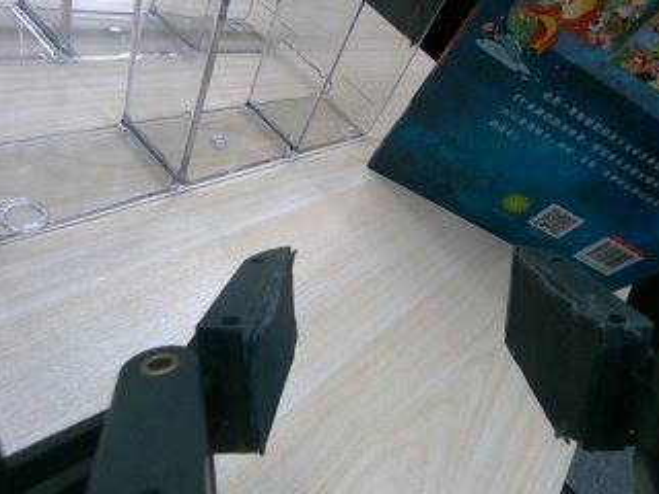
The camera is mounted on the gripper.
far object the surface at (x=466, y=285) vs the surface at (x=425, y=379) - The surface at (x=466, y=285)
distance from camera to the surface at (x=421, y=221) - 300 mm
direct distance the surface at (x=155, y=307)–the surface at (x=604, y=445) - 159 mm
